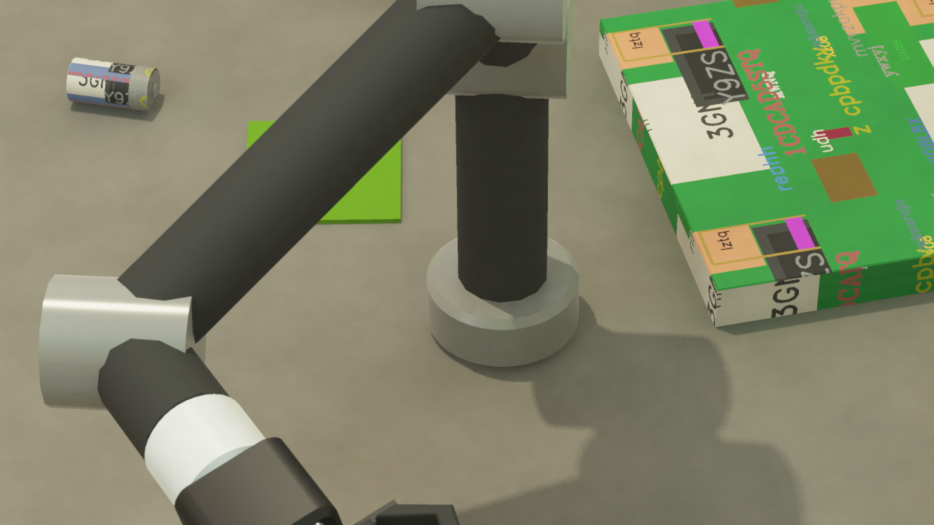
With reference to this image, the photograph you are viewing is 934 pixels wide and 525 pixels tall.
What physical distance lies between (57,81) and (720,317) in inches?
17.41

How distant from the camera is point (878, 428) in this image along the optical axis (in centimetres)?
156.9

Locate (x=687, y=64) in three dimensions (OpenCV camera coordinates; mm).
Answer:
(129, -116, 1755)

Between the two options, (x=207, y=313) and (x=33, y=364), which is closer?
(x=207, y=313)

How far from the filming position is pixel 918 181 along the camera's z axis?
1.675 meters

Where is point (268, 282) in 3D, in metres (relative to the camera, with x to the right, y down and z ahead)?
(-0.110, 0.011, 1.659)

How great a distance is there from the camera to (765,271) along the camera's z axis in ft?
5.314

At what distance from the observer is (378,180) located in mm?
1718

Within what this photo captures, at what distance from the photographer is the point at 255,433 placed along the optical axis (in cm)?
134.0

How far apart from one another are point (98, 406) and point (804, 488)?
1.231 ft

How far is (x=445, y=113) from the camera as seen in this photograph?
1768 millimetres

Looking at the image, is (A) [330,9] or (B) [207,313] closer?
(B) [207,313]

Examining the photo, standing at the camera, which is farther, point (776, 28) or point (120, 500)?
point (776, 28)

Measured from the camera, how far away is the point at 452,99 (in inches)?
70.00

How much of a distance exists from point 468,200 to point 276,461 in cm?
28.6

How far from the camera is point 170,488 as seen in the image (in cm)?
133.6

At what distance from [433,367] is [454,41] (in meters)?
0.265

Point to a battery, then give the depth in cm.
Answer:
[113, 84], 175.8 cm
